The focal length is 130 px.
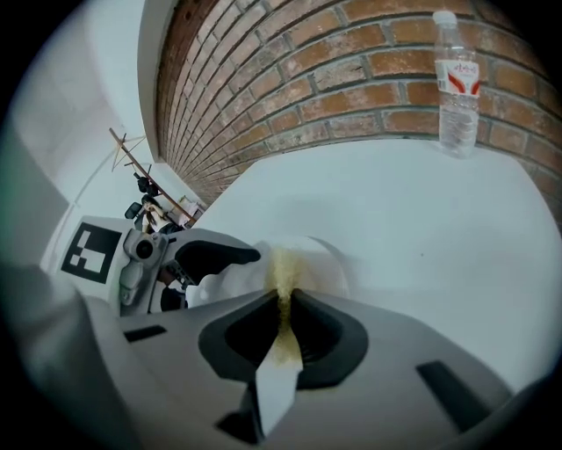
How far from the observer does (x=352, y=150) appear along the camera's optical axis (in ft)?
0.82

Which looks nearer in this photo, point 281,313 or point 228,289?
point 281,313

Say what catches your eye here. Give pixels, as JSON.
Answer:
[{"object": "yellow sponge", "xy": [284, 268]}, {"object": "clear water bottle", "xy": [457, 84]}]

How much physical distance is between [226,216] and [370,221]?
11.99 inches

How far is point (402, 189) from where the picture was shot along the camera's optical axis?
14.0 cm

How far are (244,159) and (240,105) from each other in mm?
254

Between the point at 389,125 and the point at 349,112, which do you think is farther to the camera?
the point at 349,112

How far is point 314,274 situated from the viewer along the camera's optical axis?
12.8cm

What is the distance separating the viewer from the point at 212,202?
1758mm

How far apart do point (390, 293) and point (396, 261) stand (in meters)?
0.03

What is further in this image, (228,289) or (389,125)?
(389,125)

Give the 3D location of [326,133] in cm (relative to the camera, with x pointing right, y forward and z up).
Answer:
(10.4, 29.9, 23.3)

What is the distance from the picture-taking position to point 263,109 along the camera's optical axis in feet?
1.06

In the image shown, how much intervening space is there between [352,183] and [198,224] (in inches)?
16.80

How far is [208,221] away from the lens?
352 mm

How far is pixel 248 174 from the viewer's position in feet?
1.51

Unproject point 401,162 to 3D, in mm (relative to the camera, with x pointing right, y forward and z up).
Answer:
(193, 168, 101)

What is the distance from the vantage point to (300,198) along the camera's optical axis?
223mm
